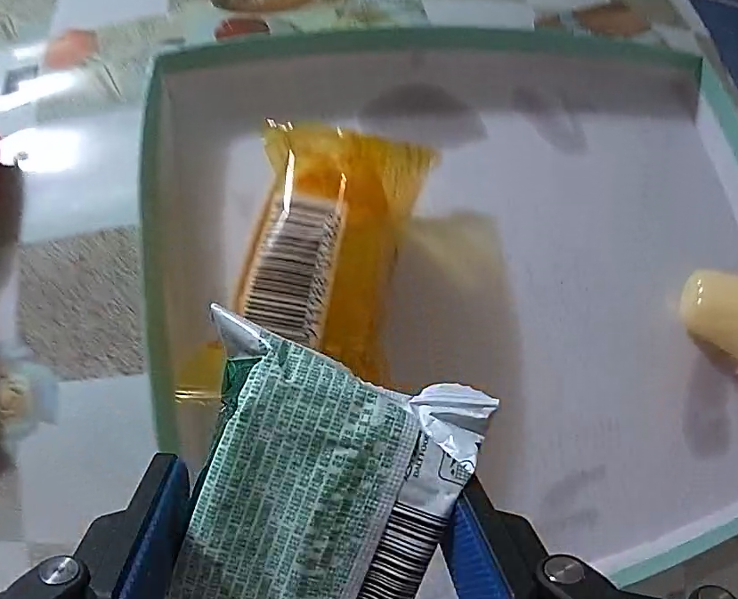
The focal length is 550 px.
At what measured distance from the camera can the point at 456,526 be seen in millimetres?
95

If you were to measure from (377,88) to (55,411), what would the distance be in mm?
191

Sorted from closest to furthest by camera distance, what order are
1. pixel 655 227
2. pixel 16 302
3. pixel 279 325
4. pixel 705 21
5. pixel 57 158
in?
pixel 279 325 < pixel 16 302 < pixel 57 158 < pixel 655 227 < pixel 705 21

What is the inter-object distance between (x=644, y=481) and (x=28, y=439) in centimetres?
24.3

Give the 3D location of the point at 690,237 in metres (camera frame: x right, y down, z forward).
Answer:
(0.161, -0.032, 0.237)

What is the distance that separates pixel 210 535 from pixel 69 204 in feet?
0.550

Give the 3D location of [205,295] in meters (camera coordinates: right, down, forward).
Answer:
(-0.060, -0.002, 0.194)

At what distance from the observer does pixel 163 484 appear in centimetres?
9.4

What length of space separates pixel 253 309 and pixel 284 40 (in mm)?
122

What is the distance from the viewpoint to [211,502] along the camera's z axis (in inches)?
3.70

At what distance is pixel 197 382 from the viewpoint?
16.5 centimetres

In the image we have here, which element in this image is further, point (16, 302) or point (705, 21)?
point (705, 21)

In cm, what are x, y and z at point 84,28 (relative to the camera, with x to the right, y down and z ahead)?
(-14.3, -14.4, 23.2)

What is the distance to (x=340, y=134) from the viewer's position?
0.584 ft

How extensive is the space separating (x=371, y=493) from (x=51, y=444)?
140 millimetres

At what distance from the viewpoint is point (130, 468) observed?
0.174 m

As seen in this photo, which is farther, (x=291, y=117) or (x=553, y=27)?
(x=553, y=27)

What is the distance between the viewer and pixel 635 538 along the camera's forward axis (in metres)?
0.188

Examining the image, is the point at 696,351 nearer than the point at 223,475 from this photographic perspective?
No

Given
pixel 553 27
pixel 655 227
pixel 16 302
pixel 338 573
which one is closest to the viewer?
pixel 338 573

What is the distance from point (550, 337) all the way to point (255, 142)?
0.143 meters

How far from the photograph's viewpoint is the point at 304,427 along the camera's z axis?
3.85 inches

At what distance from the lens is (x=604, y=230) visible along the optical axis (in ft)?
0.751
